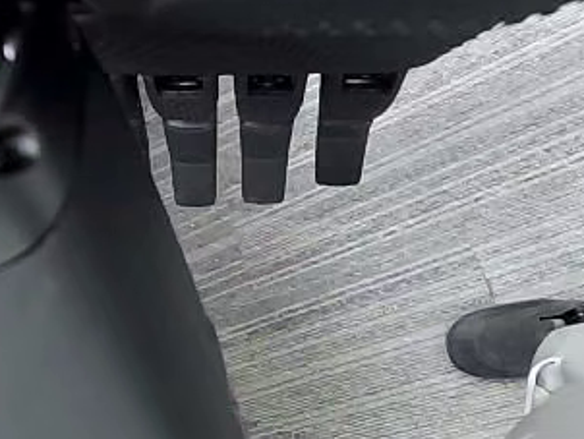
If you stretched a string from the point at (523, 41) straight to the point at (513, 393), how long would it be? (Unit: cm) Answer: 34.0 centimetres
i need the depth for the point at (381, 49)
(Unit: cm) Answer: 8.1 centimetres
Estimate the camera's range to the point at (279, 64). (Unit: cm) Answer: 8.9 centimetres
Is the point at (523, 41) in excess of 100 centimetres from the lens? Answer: nope
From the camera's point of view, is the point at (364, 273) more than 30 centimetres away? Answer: yep
